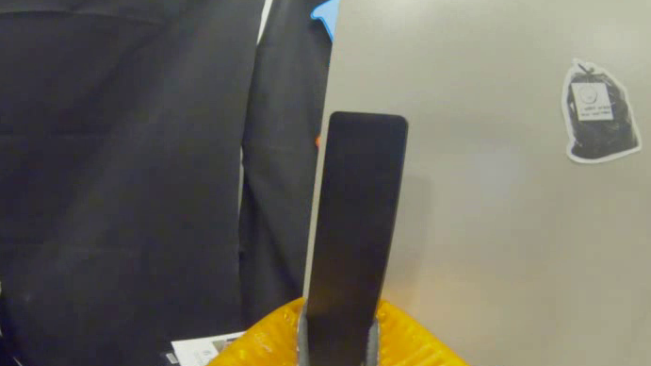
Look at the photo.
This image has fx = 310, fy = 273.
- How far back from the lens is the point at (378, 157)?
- 10.8 cm
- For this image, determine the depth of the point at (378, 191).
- 10.8 cm
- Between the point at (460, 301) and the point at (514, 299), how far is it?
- 2.8 cm
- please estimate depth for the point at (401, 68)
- 14.5 cm
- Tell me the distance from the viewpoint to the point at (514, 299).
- 11.3 cm
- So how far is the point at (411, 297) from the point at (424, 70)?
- 13.3 cm
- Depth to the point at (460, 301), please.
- 12.9 cm
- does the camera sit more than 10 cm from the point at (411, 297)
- yes
